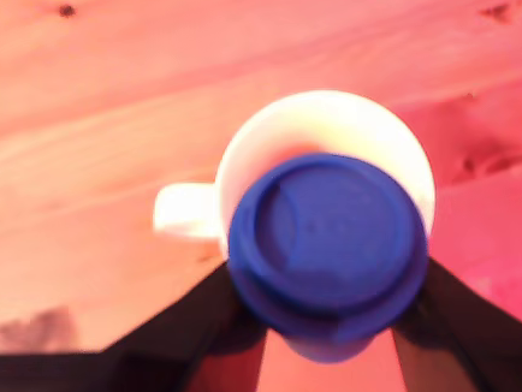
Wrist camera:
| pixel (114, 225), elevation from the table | 0 millimeters |
